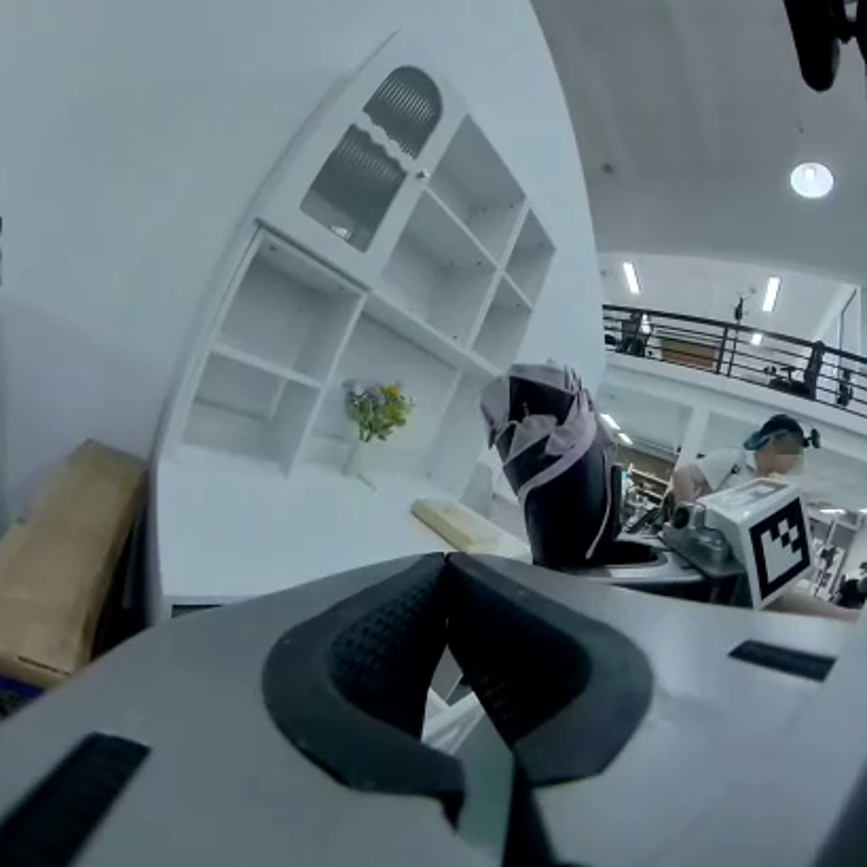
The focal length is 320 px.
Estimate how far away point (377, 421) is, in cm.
103.9
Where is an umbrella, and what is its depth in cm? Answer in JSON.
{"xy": [559, 466], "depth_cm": 19.5}
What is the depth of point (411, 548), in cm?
70.0
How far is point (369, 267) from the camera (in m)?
0.732
